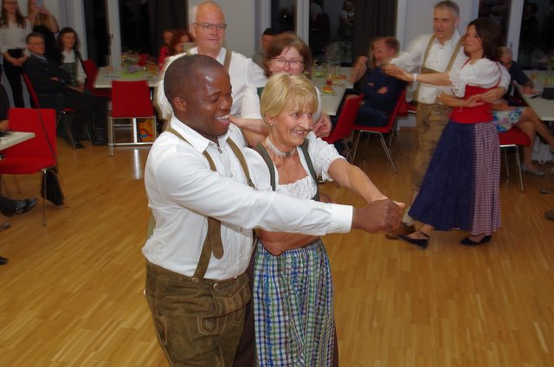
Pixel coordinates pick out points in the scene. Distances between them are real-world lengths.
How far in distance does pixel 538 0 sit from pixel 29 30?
758 cm

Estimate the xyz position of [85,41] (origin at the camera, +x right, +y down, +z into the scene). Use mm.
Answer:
(-3188, -2368, 10609)

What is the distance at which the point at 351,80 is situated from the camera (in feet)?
27.6

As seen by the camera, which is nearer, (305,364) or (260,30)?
(305,364)

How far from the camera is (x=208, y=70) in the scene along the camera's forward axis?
192 cm

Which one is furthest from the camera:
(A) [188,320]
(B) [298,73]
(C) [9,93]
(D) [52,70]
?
(C) [9,93]

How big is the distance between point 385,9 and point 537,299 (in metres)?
6.33

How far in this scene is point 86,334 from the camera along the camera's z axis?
3697 millimetres

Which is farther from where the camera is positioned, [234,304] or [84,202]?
[84,202]

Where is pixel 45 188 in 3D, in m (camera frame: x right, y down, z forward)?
(-2.09, 0.04, 5.75)

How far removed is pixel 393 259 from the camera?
485cm

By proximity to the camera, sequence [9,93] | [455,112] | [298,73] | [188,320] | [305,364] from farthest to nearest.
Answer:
[9,93], [455,112], [298,73], [305,364], [188,320]

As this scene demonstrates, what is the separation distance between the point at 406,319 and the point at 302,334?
1708 mm

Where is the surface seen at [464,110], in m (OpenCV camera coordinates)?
(1.40, -0.55, 4.77)

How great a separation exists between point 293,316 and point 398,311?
1.84m

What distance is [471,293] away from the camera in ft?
14.0

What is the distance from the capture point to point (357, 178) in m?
2.27

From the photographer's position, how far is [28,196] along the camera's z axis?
634 cm

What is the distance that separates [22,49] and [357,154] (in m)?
5.14

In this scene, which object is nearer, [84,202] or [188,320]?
[188,320]

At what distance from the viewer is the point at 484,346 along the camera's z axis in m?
3.61

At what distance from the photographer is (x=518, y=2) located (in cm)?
937

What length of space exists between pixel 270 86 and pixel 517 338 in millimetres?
2359
